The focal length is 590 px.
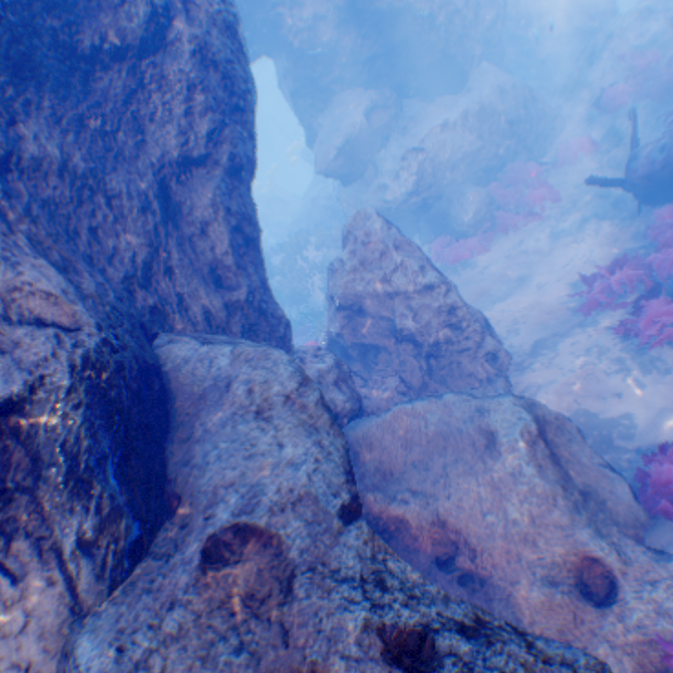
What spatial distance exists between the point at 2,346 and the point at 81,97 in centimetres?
377

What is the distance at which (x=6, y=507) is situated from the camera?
4175 mm

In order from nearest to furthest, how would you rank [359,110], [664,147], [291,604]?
[291,604] → [664,147] → [359,110]

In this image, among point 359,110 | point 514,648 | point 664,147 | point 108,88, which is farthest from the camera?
point 359,110

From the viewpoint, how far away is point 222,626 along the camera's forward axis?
3.74 m

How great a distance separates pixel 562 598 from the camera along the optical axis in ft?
18.4

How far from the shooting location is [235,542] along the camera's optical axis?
4279 mm

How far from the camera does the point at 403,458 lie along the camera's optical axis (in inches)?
312

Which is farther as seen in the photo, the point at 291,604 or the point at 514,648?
the point at 291,604

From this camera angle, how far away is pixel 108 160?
705 cm

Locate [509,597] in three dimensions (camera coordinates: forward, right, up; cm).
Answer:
(569, 176, -261)

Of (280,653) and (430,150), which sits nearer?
(280,653)

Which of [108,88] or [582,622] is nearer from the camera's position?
[582,622]

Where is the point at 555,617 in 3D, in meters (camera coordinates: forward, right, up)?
(5.48, 2.15, -2.73)

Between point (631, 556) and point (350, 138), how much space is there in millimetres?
16257

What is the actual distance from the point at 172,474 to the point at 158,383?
0.93 metres

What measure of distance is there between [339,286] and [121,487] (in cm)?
668

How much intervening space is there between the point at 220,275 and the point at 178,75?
253cm

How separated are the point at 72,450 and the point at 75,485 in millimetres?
258

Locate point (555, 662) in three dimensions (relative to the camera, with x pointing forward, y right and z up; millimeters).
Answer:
(2986, 1170, -1732)

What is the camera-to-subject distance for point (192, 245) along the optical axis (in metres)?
7.75

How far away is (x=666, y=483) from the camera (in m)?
7.05

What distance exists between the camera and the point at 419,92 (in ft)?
69.6
